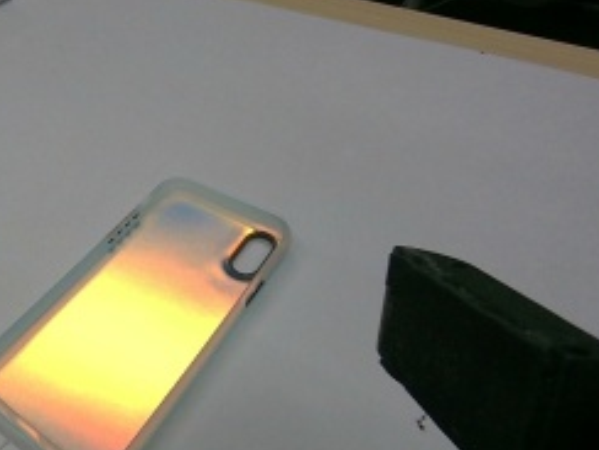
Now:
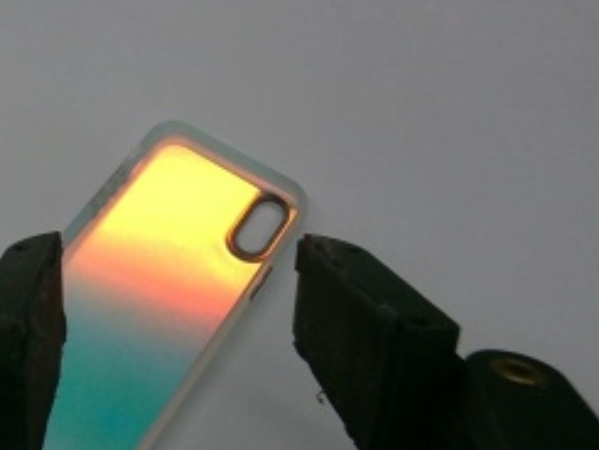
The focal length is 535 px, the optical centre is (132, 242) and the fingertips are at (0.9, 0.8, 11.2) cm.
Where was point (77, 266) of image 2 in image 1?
[93, 286]
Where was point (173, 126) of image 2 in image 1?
[178, 182]
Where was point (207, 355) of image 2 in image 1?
[210, 349]
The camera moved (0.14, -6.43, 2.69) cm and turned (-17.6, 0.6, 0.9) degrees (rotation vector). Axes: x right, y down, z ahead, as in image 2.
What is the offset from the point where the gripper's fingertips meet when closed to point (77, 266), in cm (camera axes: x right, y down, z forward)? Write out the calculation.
Match in image 1: (93, 286)
Lens distortion: small
Corrected for the turn = (93, 286) rotated by (17.6, -0.6, -0.9) degrees = (86, 120)
Parallax in y = 120 - 266 = -146 px
Pixels from centre = 120 - 242 = -122 px
Depth = (focal length * move down - pixels from centre * move ahead) / parallax = (535 * (-6.43) - (-122) * 2.69) / (-146) = (-3440.05 - (-328.18)) / (-146) = -3111.87 / (-146) = 21.3 cm
Right of the camera = (x - centre x) * depth / focal length = (77 - 132) * 21.3 / 535 = -2.2 cm
Down from the camera = (y - centre y) * depth / focal length = (266 - 242) * 21.3 / 535 = 1.0 cm
From the fingertips = (right, down, depth) - fingertips = (-2.2, 1.0, 21.3) - (0.9, 0.8, 11.2) = (-3.1, 0.2, 10.1) cm
Would the fingertips close on that exact spot? no
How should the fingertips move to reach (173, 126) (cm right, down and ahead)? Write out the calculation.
Match in image 1: (178, 182)
Lens distortion: small
Corrected for the turn = (178, 182) rotated by (17.6, -0.6, -0.9) degrees = (174, 3)
Parallax in y = 3 - 126 = -123 px
Pixels from centre = 3 - 242 = -239 px
Depth = (focal length * move down - pixels from centre * move ahead) / parallax = (535 * (-6.43) - (-239) * 2.69) / (-123) = (-3440.05 - (-642.91)) / (-123) = -2797.14 / (-123) = 22.7 cm
Right of the camera = (x - centre x) * depth / focal length = (173 - 132) * 22.7 / 535 = 1.7 cm
Down from the camera = (y - centre y) * depth / focal length = (126 - 242) * 22.7 / 535 = -4.9 cm
From the fingertips = (right, down, depth) - fingertips = (1.7, -4.9, 22.7) - (0.9, 0.8, 11.2) = (0.8, -5.7, 11.5) cm
Would the fingertips close on that exact spot? no
